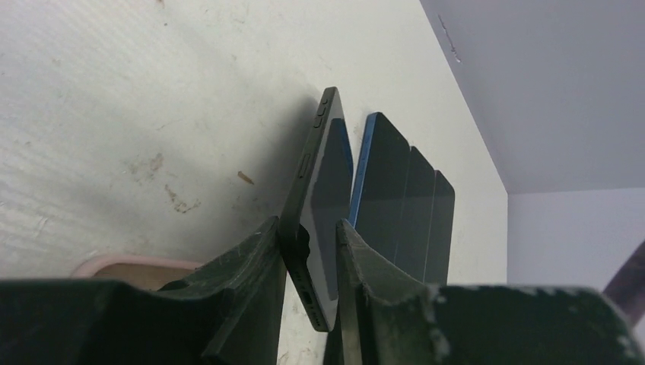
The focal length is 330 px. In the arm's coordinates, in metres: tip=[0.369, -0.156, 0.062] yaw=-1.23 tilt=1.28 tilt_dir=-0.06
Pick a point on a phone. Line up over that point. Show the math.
Phone: at (316, 205)
Spot straight below the gripper: (309, 223)
Gap right in the picture: about 0.007 m
Gap up in the picture: about 0.009 m
Picture right, in the arm's axes = (cos(yaw), sin(yaw)) = (cos(-1.23), sin(-1.23)) = (0.334, -0.942)
Picture up, in the arm's axes = (-sin(yaw), cos(yaw)) = (0.942, 0.334)
Move = gap right * picture right + gap up * picture up = 0.007 * (0.334, -0.942) + 0.009 * (0.942, 0.334) = (0.011, -0.004) m
Goal = tip + move = (0.369, -0.156) + (0.011, -0.004) = (0.380, -0.160) m
Length of the move = sqrt(0.011^2 + (-0.004)^2) = 0.012 m
Lined up already (within 0.02 m)? 0.012 < 0.02, so yes
